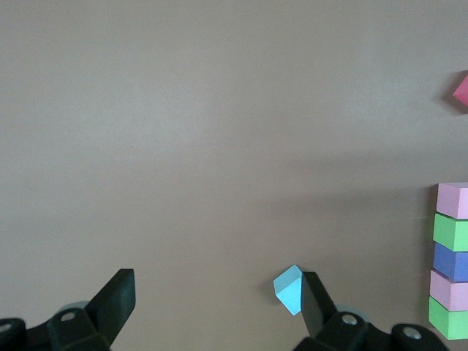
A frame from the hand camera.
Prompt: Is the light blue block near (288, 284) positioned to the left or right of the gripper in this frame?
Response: Right

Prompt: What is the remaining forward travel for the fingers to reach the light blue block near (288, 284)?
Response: 15.2 inches

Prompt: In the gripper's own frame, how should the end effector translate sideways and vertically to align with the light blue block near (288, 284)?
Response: Right 4.5 inches, down 7.3 inches

